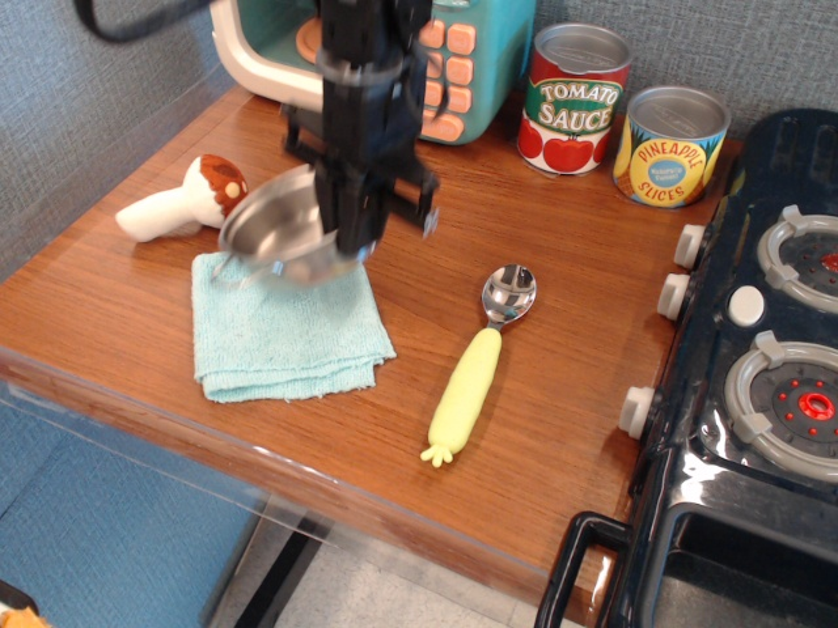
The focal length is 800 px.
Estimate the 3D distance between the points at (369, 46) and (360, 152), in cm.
5.2
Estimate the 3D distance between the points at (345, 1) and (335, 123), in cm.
6.1
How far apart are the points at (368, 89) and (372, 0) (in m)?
0.040
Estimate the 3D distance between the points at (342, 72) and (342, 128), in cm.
3.4
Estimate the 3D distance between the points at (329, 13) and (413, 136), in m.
0.079
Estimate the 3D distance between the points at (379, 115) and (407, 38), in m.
0.039
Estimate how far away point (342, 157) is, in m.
0.387
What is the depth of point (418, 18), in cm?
35.5
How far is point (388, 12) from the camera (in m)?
0.342
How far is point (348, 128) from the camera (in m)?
0.376
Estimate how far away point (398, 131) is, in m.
0.392
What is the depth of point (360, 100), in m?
0.361
